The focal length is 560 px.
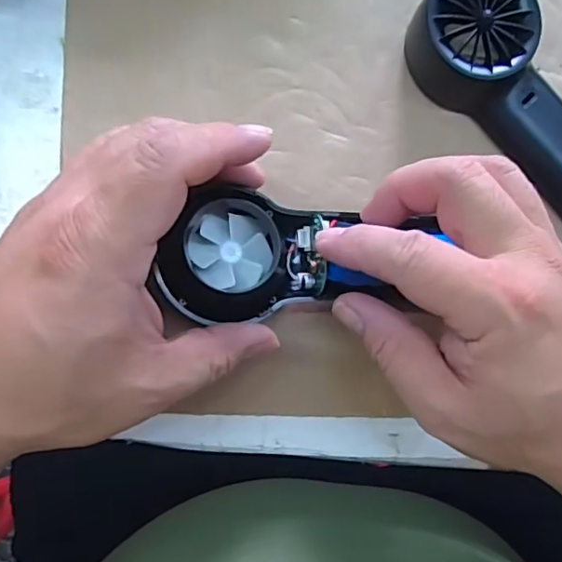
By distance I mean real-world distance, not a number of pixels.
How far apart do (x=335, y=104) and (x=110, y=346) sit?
0.169 metres

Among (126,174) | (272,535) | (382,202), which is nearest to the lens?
(126,174)

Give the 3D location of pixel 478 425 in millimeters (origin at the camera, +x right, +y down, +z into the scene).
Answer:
(76, 55, 203)

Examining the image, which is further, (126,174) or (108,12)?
(108,12)

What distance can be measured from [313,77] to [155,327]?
15.4cm

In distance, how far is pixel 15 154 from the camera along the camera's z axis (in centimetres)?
28.6

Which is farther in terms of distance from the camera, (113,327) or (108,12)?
(108,12)

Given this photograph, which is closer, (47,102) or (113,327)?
(113,327)

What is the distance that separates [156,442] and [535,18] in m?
0.275

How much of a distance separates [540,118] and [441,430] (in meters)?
0.169

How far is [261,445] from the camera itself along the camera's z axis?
0.911 feet

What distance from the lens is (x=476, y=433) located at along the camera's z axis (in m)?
0.206

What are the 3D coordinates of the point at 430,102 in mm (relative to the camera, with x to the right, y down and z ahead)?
(78, -92, 294)

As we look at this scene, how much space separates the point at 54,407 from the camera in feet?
0.663

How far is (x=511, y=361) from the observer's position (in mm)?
187

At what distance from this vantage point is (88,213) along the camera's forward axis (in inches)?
7.73

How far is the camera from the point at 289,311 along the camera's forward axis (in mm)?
279

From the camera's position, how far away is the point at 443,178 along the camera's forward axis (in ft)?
0.690

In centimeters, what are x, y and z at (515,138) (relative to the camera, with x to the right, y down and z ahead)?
(12.1, -7.3, 28.3)

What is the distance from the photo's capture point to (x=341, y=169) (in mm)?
290

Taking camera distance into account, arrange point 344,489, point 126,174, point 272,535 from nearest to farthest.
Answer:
point 126,174 → point 272,535 → point 344,489

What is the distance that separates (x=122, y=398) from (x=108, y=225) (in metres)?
0.063

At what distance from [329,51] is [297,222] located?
3.76 inches
